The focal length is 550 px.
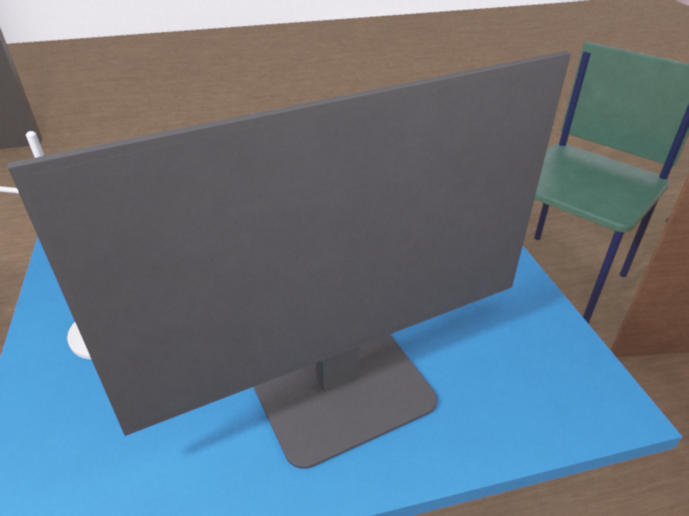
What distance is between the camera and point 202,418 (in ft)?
2.413

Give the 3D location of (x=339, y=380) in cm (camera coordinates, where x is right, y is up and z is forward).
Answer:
(-0.7, -16.9, 75.7)

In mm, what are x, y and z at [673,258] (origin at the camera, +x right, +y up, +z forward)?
(979, -1, 1642)

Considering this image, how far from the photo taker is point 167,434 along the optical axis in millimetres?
716

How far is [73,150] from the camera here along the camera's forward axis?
1.381 feet

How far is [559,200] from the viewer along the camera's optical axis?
6.084 feet

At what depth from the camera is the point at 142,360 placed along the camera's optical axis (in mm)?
563

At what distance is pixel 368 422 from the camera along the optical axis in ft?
2.355

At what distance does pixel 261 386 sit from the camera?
76.4 cm

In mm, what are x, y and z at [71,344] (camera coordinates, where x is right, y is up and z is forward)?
(-406, -129, 821)

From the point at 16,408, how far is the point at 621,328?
174.4 cm

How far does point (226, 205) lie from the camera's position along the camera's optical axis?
1.653 feet

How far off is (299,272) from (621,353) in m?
1.678

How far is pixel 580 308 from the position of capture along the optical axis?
6.916 ft

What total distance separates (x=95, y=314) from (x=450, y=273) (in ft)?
1.392

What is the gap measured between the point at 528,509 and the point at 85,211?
57.38 inches

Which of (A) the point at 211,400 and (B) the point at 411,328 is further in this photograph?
(B) the point at 411,328

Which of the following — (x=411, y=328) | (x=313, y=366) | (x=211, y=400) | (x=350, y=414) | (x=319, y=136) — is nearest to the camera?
(x=319, y=136)

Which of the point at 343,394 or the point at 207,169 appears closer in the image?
the point at 207,169

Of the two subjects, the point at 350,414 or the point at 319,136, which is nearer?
the point at 319,136

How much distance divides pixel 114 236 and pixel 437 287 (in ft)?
1.346

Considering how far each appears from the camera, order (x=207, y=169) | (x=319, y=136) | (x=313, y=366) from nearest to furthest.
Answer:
(x=207, y=169) < (x=319, y=136) < (x=313, y=366)

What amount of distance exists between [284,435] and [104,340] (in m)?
0.277
